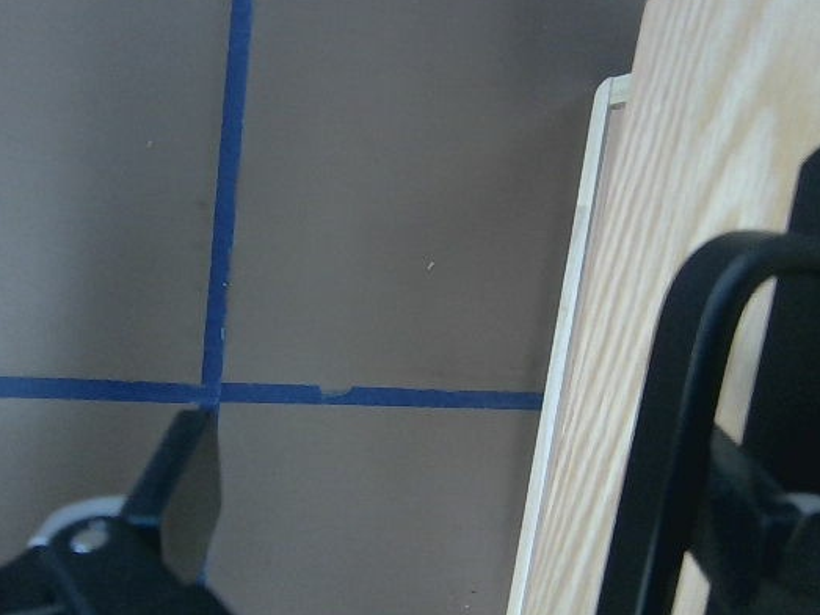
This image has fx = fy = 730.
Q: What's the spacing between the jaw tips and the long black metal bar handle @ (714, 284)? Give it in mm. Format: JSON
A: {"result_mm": 64}
